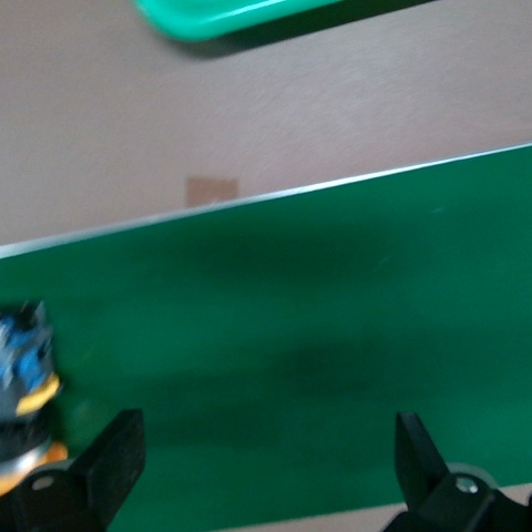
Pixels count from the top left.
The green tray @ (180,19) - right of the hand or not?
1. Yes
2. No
2
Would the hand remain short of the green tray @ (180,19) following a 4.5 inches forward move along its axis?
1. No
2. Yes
1
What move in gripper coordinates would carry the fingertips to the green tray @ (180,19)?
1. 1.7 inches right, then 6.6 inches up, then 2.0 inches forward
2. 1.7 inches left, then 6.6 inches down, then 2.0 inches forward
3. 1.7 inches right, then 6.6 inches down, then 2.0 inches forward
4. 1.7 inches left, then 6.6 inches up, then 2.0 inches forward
4
